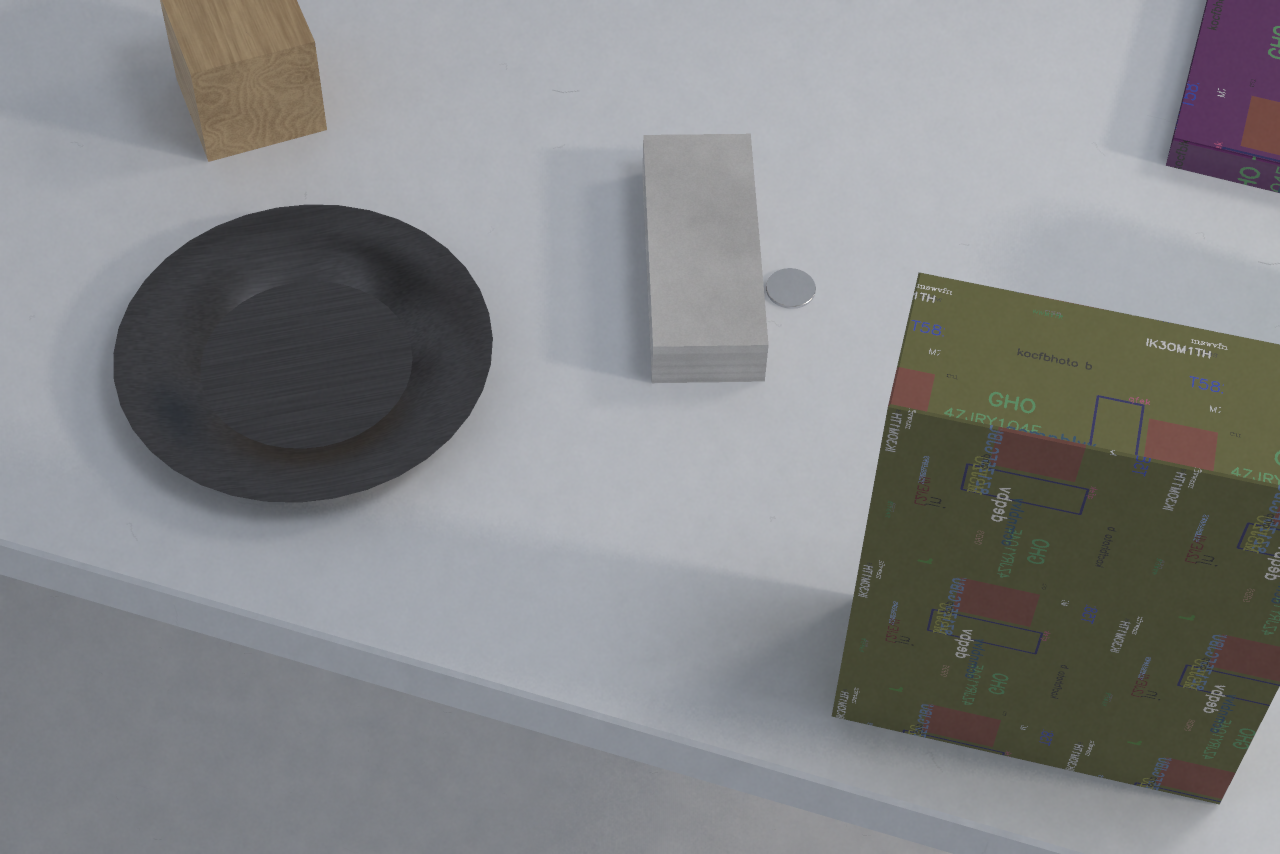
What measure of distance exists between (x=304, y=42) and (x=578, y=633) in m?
0.314

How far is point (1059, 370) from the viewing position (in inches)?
28.98

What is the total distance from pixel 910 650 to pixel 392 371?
0.920 feet

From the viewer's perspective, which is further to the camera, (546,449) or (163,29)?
(163,29)

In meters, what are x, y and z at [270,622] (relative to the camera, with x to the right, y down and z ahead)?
(-0.152, 0.081, 0.920)

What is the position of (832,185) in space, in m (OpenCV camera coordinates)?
(0.092, -0.115, 1.065)

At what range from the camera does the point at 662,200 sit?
3.354 feet

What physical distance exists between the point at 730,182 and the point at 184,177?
0.260 meters

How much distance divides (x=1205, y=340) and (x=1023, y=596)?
115mm

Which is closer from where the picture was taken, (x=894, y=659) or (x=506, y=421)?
(x=894, y=659)

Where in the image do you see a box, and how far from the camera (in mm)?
(1072,541), 761 mm

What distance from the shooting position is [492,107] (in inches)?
42.96

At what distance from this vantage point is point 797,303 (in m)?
1.020

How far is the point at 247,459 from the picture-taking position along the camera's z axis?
3.128ft

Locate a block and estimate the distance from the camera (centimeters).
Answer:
[703, 259], 100.2 centimeters

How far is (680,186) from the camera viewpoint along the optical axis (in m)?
1.028

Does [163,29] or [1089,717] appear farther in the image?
[163,29]

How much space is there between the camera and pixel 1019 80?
3.636 ft

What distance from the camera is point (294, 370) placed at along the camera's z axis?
3.247ft
